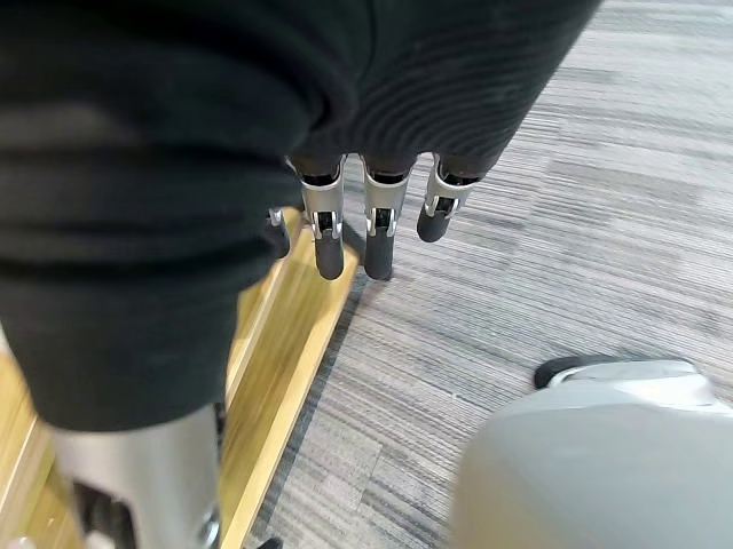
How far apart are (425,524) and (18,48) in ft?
2.16

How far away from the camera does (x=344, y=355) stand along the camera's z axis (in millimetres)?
651

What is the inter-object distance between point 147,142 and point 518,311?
58.7 cm

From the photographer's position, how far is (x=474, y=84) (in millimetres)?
68

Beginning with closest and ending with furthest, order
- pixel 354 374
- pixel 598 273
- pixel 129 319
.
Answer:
pixel 129 319, pixel 598 273, pixel 354 374

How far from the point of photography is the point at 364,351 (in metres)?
0.64

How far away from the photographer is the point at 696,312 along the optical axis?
0.47m

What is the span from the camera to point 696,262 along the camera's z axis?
0.48m

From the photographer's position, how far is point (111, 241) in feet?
0.14

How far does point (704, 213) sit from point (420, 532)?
0.63m

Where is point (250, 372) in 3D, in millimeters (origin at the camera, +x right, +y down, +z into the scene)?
(-179, 139, 585)

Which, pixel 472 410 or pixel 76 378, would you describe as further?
pixel 472 410

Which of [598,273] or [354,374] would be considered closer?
[598,273]

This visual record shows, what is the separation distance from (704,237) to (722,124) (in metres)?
0.18

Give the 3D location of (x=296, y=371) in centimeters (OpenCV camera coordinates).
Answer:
(-9.9, 13.3, 56.4)

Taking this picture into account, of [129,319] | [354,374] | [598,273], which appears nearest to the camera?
[129,319]

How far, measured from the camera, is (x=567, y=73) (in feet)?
1.96

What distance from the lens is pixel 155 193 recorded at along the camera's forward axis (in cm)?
4.4

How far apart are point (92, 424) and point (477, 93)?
0.09 metres

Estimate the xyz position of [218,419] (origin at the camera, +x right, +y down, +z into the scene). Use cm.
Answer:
(-2.4, 2.3, 6.1)

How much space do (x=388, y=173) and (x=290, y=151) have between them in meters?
0.07

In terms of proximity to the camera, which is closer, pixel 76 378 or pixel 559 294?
pixel 76 378

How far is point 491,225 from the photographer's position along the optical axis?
0.59 metres
